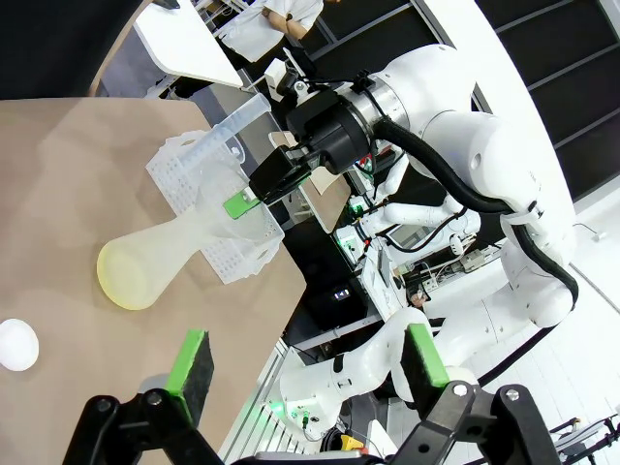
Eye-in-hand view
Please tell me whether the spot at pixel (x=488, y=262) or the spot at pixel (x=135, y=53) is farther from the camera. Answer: The spot at pixel (x=488, y=262).
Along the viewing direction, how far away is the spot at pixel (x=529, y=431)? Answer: 0.08 meters.
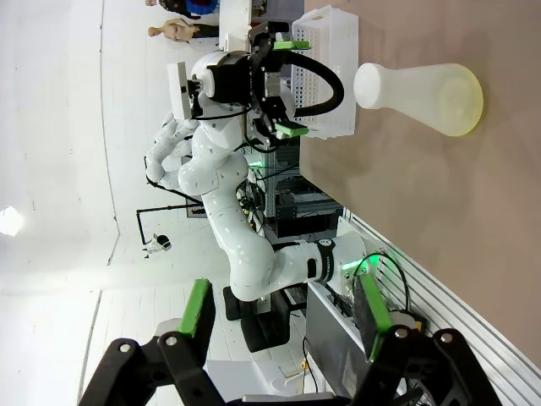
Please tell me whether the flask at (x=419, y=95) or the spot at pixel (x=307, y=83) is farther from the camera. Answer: The spot at pixel (x=307, y=83).
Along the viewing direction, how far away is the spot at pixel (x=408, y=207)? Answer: 0.50 meters.
